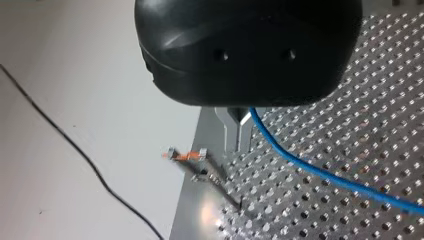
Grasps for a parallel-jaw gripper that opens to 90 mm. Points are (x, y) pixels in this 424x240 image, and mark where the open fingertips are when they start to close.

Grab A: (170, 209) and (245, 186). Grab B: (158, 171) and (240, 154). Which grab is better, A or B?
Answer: B

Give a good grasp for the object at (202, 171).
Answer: [[154, 166], [247, 163]]

